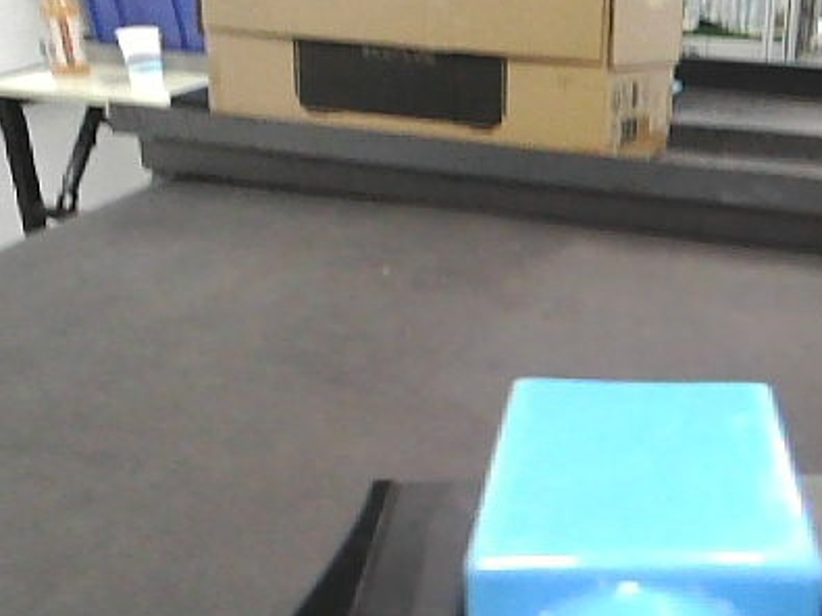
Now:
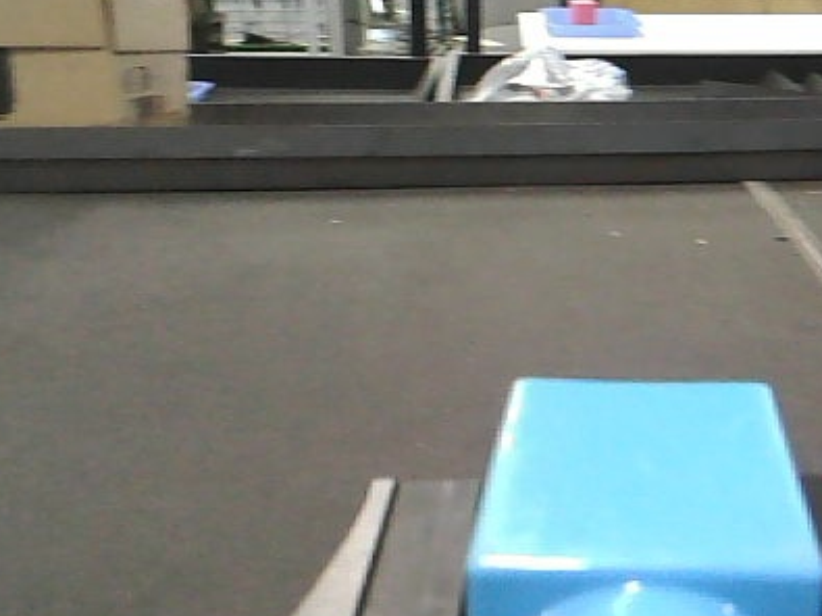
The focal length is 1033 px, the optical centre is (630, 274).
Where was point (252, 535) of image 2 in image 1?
[200, 590]
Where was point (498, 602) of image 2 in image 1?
moved
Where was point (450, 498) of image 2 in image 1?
on the gripper
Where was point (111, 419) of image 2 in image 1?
[57, 448]
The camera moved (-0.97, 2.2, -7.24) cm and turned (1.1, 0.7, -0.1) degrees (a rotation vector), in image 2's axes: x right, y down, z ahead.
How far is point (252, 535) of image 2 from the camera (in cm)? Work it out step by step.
Same point in image 1: (200, 590)
Lens distortion: small
Without the rotation = (200, 590) rotated by (-1.1, -0.7, 0.1) degrees = (182, 613)
Shift in y = 613 - 535 = 78 px
Pixels from centre = 613 - 274 = 339 px
Depth = (focal length * move down - pixels from centre * move ahead) / shift = (1033 * 2.2 - 339 * (-7.24)) / 78 = (2272.6 - (-2454.36)) / 78 = 4726.96 / 78 = 60.6 cm
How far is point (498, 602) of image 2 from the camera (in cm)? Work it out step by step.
Same point in image 1: it moved, so can't triangulate
Depth: about 8.6 cm
